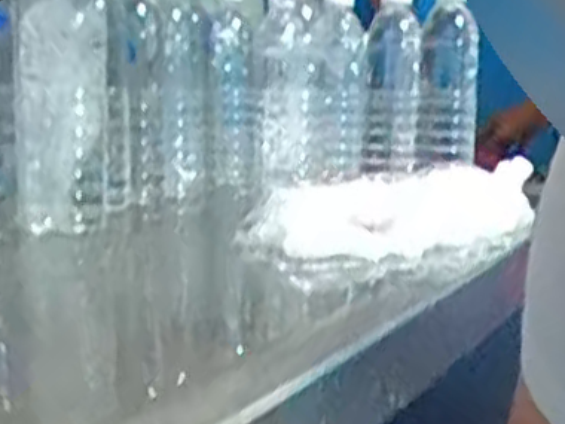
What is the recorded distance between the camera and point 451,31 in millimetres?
1019

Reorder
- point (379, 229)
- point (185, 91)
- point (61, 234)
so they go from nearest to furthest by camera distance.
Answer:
point (379, 229), point (61, 234), point (185, 91)

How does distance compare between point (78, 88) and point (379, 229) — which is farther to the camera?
point (78, 88)

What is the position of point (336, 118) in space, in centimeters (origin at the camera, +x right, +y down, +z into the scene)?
(5.7, -9.8, 105.1)

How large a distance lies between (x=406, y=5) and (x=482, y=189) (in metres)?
0.39

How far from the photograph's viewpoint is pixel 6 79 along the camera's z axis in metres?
0.68

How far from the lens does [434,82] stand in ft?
3.36

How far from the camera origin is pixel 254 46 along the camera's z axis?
110.4 centimetres

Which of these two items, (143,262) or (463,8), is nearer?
(143,262)

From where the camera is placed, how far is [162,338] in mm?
892

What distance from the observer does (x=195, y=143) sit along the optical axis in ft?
3.20

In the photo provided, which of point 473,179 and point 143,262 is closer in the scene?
point 473,179

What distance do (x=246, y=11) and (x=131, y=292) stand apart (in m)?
0.41

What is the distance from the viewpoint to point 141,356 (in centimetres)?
85.5

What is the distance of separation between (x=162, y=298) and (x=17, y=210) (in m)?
0.24

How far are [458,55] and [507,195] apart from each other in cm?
32.7

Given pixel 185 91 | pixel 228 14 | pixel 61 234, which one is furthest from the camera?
pixel 228 14

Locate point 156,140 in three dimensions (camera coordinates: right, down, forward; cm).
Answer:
(-11.3, -6.4, 90.2)

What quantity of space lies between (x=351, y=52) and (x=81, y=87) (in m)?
0.42

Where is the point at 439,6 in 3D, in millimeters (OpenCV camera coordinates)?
(157, -204, 999)

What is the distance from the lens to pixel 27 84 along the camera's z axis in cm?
70.0

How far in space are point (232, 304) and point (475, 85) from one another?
335mm

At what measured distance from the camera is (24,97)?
69.2 centimetres
